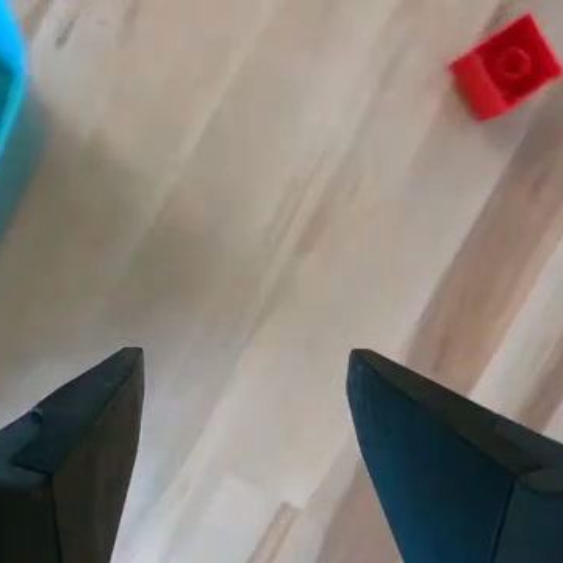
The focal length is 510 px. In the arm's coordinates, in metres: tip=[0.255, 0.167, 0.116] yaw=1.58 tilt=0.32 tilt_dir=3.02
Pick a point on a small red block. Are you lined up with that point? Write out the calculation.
Small red block: pixel (505, 66)
Spot straight below the gripper: (219, 317)
Error right in the image ≈ 0.128 m
Error up in the image ≈ 0.114 m
Image right, in the arm's axes = (cos(yaw), sin(yaw)) = (cos(1.58), sin(1.58)) = (-0.009, 1.000)
Image up, in the arm's axes = (-sin(yaw), cos(yaw)) = (-1.000, -0.009)
Move = error right × image right + error up × image up = 0.128 × (-0.009, 1.000) + 0.114 × (-1.000, -0.009) = (-0.115, 0.127) m
Goal = tip + move = (0.255, 0.167) + (-0.115, 0.127) = (0.140, 0.294) m
Length of the move = √((-0.115)² + 0.127²) = 0.171 m
Lined up (within 0.02 m)? 0.171 ≥ 0.02, so no
